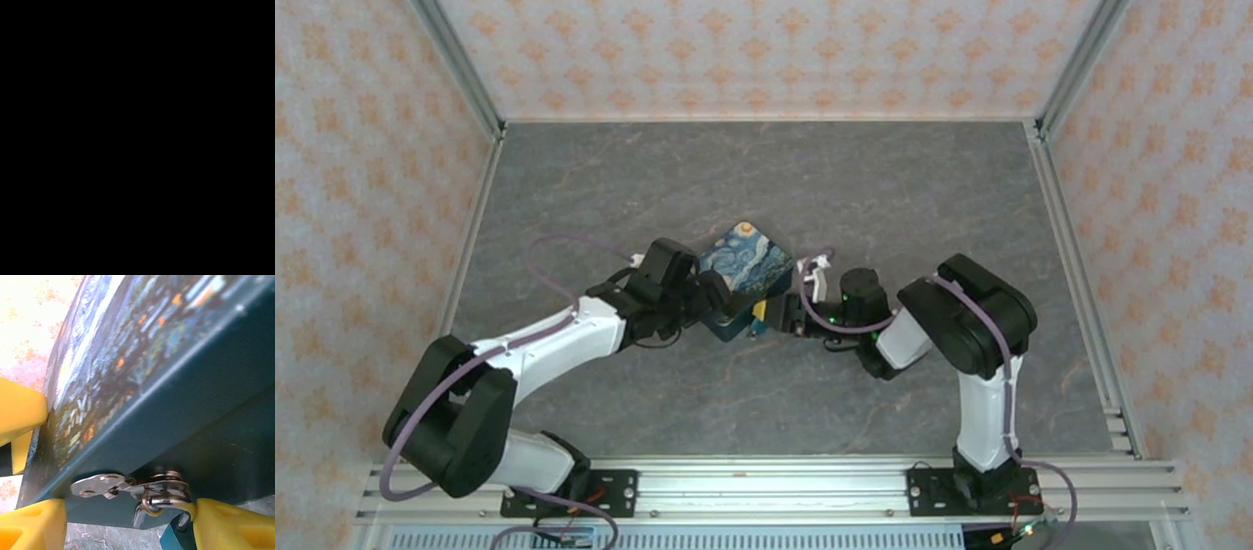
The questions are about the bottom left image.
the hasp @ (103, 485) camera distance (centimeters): 8
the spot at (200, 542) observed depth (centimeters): 9
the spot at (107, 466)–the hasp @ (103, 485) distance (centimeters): 1
